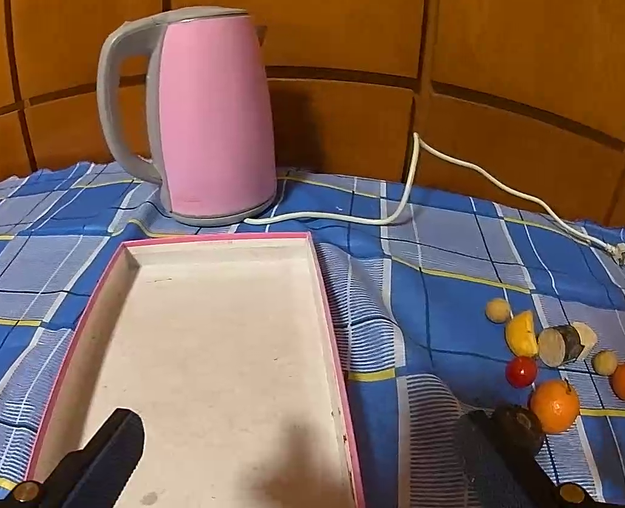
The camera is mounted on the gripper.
Input: At what distance from the camera does the spot at (240, 95) appear in metres? Digits only.
Output: 0.352
Input: Of the two, the spot at (478, 358) and the spot at (455, 407), which is closest to the camera?
Output: spot at (455, 407)
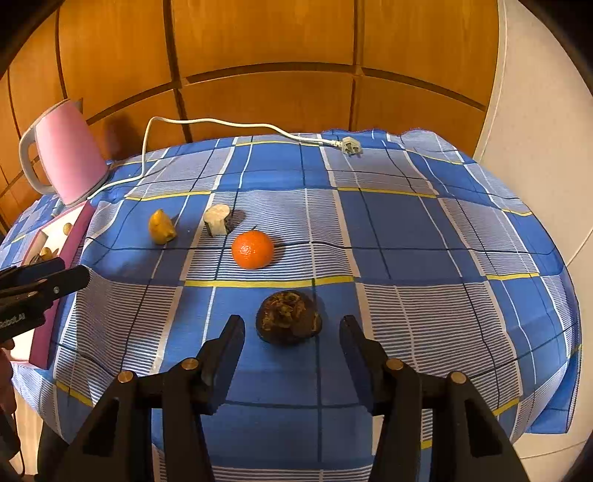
Input: At what distance from the camera does the spot at (270, 266) appear in metres? Digits only.
Output: 0.219
Input: Of the two, the spot at (116, 162) and the spot at (390, 325), which is closest to the camera?
Output: spot at (390, 325)
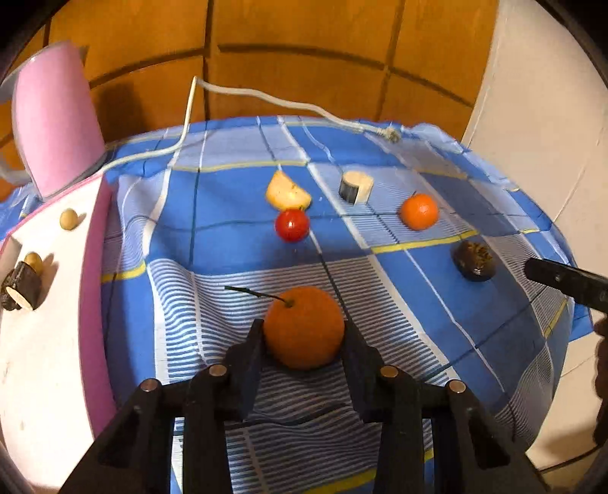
Input: At what distance from the camera does the spot at (342, 150) appear in metres? Digits only.
Output: 0.313
Input: Of the two, the spot at (394, 141) and the spot at (156, 395), which is closest to the camera?
Output: spot at (156, 395)
